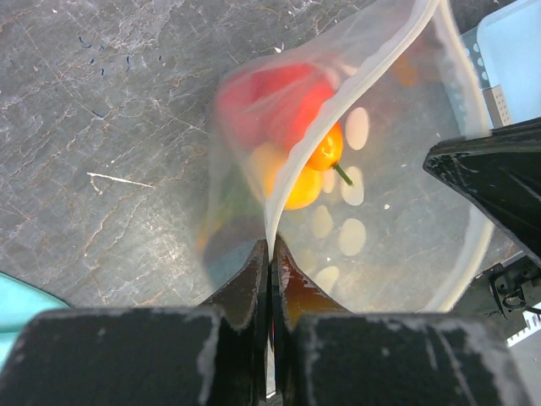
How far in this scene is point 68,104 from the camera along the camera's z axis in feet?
1.072

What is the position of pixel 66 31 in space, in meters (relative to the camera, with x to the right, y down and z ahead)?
(-0.204, -0.166, 0.318)

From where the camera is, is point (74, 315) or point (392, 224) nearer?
point (74, 315)

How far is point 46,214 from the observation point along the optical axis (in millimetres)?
336

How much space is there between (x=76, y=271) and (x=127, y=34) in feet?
0.824

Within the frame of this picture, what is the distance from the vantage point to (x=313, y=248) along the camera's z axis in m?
0.397

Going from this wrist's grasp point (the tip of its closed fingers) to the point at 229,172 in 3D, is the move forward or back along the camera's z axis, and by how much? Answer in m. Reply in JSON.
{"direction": "forward", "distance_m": 0.217}

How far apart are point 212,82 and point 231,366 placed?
1.140 ft

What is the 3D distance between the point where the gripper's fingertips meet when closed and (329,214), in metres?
0.255

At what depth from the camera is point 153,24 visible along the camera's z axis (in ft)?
1.090

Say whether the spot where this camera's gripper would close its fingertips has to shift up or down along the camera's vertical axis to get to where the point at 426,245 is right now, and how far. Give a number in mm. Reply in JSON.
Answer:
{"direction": "down", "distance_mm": 37}

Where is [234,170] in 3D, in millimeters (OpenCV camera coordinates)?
(-46, -35, 367)

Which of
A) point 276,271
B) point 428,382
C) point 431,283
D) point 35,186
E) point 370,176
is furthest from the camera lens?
point 431,283

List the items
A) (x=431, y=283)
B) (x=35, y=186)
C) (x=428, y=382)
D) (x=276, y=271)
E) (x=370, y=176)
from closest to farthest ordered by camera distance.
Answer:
(x=428, y=382) < (x=276, y=271) < (x=35, y=186) < (x=370, y=176) < (x=431, y=283)

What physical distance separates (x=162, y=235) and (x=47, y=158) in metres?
0.137

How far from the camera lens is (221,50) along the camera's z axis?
348mm

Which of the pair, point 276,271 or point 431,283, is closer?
point 276,271

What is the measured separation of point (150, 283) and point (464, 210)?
40.1 centimetres

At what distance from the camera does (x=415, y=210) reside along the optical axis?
1.370 feet

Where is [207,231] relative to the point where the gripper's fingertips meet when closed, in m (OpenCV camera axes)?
(-0.074, 0.013, 0.221)

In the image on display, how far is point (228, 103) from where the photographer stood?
355 millimetres

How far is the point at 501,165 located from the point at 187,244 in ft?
1.012

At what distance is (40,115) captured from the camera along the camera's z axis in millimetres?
323

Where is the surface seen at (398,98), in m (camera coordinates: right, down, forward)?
(0.148, -0.125, 0.394)

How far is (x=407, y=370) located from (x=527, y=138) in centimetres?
13.3

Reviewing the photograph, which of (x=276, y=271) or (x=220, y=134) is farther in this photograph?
(x=220, y=134)

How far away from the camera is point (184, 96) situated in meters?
0.347
